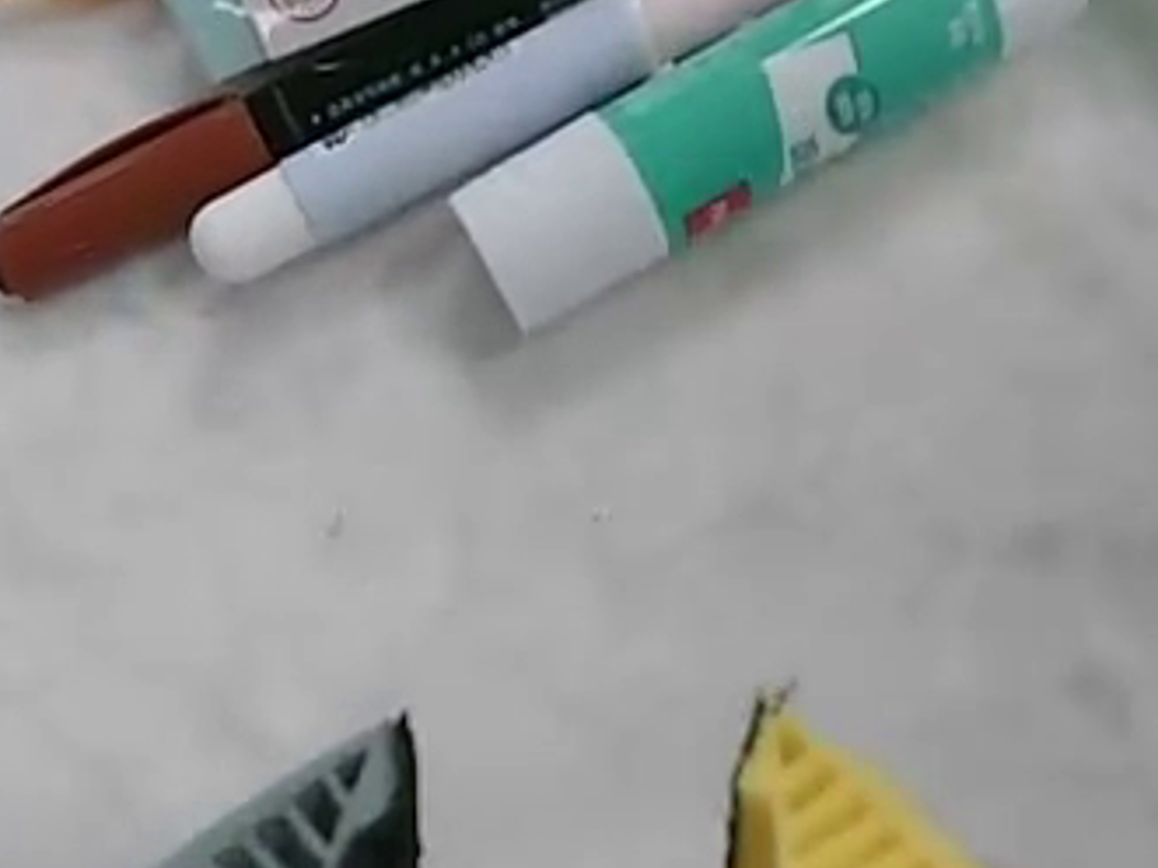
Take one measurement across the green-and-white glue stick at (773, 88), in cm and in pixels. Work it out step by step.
Actual size ≈ 1.9 cm
Opposite edges: (742, 33), (816, 164)
Size in pixels = √((816 − 742)² + (164 − 33)²) = 150 px
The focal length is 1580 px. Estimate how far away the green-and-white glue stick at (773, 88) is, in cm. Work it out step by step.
Distance = focal length × actual size ÷ size in pixels = 1580 × 1.9 ÷ 150 = 20.0 cm
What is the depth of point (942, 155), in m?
0.209
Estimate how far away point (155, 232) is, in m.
0.217
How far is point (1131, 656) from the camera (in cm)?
19.1
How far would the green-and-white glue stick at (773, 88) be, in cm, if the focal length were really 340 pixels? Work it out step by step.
Distance = focal length × actual size ÷ size in pixels = 340 × 1.9 ÷ 150 = 4.3 cm
